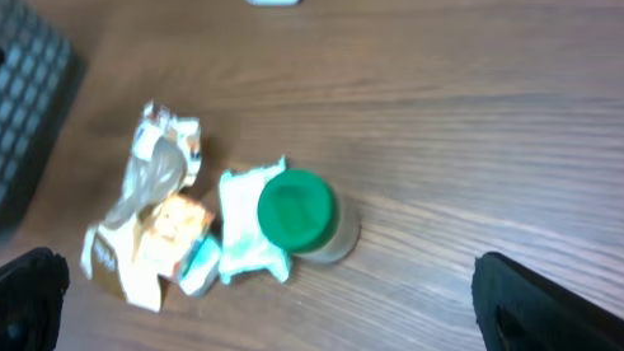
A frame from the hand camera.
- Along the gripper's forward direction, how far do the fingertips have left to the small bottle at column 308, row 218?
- The small bottle at column 308, row 218: 19.1 centimeters.
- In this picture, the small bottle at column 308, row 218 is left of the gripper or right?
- Looks like right.
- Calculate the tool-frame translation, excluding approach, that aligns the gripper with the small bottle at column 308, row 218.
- Move the gripper 2.3 centimeters to the right and 13.3 centimeters down.
